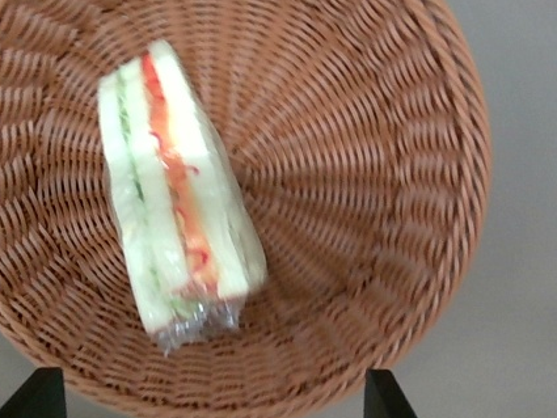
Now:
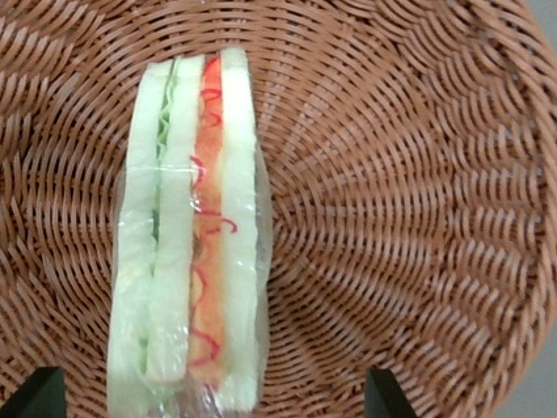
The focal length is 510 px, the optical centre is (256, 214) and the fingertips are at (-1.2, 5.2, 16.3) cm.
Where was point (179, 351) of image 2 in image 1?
[180, 267]
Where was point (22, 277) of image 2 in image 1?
[68, 283]
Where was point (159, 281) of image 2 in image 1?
[152, 227]
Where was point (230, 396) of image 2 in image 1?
[226, 286]
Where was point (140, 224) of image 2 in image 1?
[127, 193]
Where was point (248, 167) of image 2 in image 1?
[194, 124]
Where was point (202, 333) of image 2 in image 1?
[193, 249]
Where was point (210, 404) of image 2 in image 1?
[213, 296]
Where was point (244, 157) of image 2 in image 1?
[189, 118]
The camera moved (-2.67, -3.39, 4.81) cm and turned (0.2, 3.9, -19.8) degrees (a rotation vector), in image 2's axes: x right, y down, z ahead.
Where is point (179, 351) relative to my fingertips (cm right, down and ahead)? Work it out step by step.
Same point in image 1: (180, 267)
Lens distortion: small
Corrected for the turn = (180, 267) rotated by (-0.2, -3.9, 19.8) degrees = (131, 234)
Disparity in y = 234 - 351 = -117 px
Pixels from centre = 234 - 214 = 20 px
Depth = (focal length * move down - pixels from centre * move ahead) / disparity = (510 * (-3.39) - 20 * 4.81) / (-117) = (-1728.9 - 96.2) / (-117) = -1825.1 / (-117) = 15.6 cm
Right of the camera = (x - centre x) * depth / focal length = (179 - 256) * 15.6 / 510 = -2.4 cm
Down from the camera = (y - centre y) * depth / focal length = (351 - 214) * 15.6 / 510 = 4.2 cm
Offset = (right, down, depth) - fingertips = (-2.4, 4.2, 15.6) - (-1.2, 5.2, 16.3) = (-1.2, -1.0, -0.7) cm
Would closing now pinch that exact spot? maybe
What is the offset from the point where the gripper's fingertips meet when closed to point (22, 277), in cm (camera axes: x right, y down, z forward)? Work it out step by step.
Same point in image 1: (68, 283)
Lens distortion: small
Corrected for the turn = (68, 283) rotated by (-0.2, -3.9, 19.8) degrees = (15, 211)
Disparity in y = 211 - 277 = -66 px
Pixels from centre = 211 - 214 = -3 px
Depth = (focal length * move down - pixels from centre * move ahead) / disparity = (510 * (-3.39) - (-3) * 4.81) / (-66) = (-1728.9 - (-14.43)) / (-66) = -1714.47 / (-66) = 26.0 cm
Right of the camera = (x - centre x) * depth / focal length = (22 - 256) * 26.0 / 510 = -11.9 cm
Down from the camera = (y - centre y) * depth / focal length = (277 - 214) * 26.0 / 510 = 3.2 cm
Offset = (right, down, depth) - fingertips = (-11.9, 3.2, 26.0) - (-1.2, 5.2, 16.3) = (-10.7, -2.0, 9.7) cm
Would closing now pinch that exact spot? no
